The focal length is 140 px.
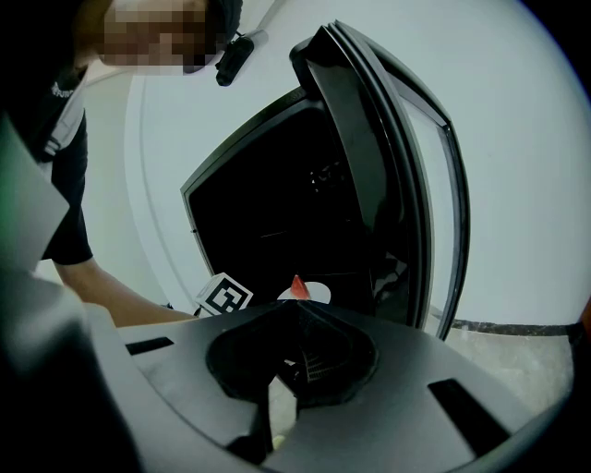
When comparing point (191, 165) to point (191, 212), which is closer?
point (191, 212)

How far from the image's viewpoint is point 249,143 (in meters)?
0.159

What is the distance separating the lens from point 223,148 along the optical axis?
7.00 inches

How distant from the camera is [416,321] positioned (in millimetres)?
116

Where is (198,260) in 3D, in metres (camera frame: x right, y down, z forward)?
(-0.467, 0.128, 0.573)

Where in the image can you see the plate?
(313, 292)

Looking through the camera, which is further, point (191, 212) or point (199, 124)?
point (199, 124)

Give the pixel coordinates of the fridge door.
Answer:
(393, 175)

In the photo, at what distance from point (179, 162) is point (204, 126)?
25.2 centimetres

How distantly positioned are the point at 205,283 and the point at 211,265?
1.437ft

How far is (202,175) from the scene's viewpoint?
0.216 m

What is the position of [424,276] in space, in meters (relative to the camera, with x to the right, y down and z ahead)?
(0.131, 0.045, 0.111)

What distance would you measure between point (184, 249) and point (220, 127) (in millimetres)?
669

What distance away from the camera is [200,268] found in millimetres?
577

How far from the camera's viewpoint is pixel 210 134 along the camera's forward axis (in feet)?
1.919

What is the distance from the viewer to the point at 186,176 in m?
0.540

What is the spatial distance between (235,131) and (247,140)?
0.029 metres

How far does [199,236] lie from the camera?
0.262 metres

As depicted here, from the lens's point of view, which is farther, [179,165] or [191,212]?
[179,165]
